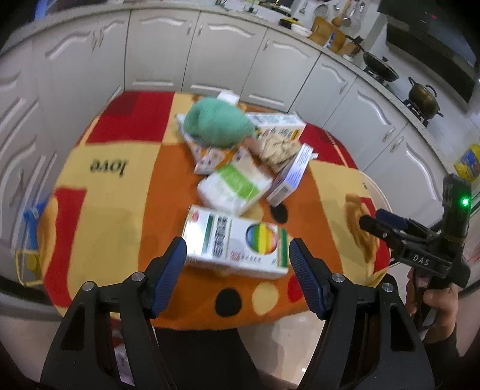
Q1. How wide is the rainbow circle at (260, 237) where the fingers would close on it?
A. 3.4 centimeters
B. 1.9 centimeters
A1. A.

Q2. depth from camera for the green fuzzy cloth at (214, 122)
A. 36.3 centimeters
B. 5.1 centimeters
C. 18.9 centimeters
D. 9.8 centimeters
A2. C.

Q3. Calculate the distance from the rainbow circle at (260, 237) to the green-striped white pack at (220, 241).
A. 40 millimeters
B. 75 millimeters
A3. A.

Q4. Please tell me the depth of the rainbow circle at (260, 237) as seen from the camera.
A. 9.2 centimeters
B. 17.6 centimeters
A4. B.

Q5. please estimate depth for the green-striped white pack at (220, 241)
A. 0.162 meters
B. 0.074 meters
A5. A.

